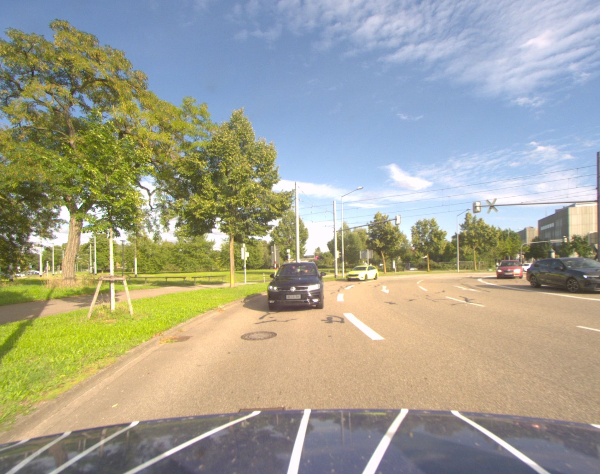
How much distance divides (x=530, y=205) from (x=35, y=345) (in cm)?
2867

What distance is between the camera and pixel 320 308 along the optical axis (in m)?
9.88

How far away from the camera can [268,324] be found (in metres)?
7.91

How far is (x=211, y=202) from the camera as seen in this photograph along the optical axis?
53.4ft

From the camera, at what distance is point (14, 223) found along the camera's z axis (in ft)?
65.8

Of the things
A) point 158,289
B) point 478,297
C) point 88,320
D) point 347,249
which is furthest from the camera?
point 347,249

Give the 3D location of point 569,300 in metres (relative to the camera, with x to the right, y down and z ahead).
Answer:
(9.85, 2.31, 9.99)

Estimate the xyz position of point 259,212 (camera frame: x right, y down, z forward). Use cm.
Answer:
(-266, -154, 1928)

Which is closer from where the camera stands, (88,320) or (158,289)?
(88,320)

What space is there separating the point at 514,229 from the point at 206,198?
85.7m

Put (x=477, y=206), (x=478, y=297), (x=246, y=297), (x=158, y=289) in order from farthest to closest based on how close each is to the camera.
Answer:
1. (x=477, y=206)
2. (x=158, y=289)
3. (x=246, y=297)
4. (x=478, y=297)

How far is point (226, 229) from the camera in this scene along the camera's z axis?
15.9 meters

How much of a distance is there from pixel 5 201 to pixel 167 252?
155 ft

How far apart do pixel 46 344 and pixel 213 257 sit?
62417mm

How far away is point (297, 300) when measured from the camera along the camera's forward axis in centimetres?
871

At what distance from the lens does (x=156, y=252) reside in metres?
58.8

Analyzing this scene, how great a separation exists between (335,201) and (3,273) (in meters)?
28.8

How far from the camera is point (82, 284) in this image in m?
18.9

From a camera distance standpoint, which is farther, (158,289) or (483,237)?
(483,237)

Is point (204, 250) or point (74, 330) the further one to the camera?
point (204, 250)

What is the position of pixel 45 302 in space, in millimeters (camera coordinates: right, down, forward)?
(-11480, 2986, 13068)

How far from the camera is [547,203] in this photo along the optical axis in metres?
21.4

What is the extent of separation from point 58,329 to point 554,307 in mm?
14328
